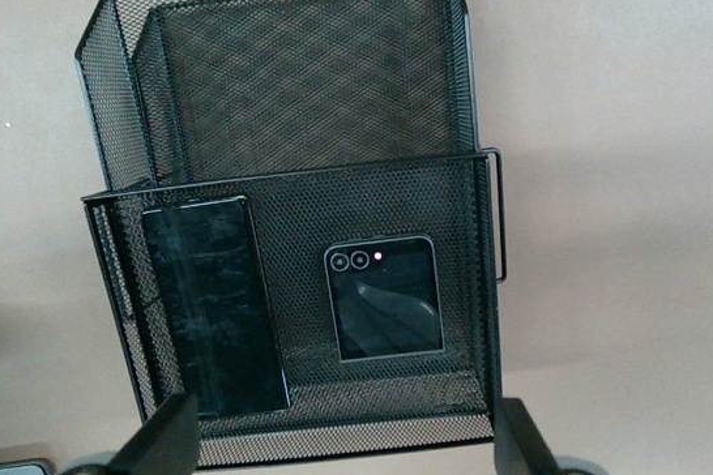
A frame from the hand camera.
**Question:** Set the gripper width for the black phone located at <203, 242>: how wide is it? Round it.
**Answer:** Approximately 7 centimeters.

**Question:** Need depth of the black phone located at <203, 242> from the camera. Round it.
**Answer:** Roughly 33 centimeters.

